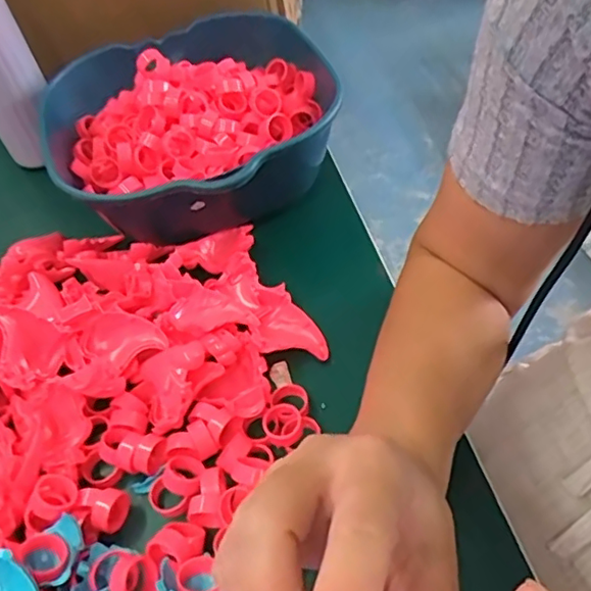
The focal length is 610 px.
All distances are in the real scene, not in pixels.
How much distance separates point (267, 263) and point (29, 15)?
0.287 meters

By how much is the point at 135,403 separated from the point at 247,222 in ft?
0.635

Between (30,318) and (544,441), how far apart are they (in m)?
0.368

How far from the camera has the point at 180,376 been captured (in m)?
0.403

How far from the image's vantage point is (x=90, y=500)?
37.1 centimetres

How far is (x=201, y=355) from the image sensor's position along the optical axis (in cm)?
41.1

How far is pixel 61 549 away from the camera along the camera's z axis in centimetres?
35.0

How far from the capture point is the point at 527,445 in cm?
42.8

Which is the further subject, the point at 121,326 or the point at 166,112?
the point at 166,112

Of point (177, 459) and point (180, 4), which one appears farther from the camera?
point (180, 4)

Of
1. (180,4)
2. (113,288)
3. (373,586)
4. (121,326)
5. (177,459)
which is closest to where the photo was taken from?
(373,586)

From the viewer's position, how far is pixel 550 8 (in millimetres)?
242

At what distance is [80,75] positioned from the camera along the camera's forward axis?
0.598 metres

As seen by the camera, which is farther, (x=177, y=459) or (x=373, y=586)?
(x=177, y=459)

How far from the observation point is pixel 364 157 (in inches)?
68.40

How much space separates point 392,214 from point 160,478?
121.6 centimetres

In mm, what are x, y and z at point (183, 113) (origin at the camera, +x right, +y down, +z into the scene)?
(-97, -157, 522)

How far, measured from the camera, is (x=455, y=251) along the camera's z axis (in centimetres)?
39.6

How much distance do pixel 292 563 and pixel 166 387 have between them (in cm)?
23.5

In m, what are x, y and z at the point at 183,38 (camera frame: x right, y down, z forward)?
(-0.117, -0.268, 0.627)

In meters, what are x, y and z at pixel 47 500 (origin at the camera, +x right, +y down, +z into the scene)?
(-0.149, 0.123, 0.364)

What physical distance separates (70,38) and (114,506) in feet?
1.616

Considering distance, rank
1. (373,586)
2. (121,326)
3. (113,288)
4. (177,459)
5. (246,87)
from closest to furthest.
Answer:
(373,586)
(177,459)
(121,326)
(113,288)
(246,87)
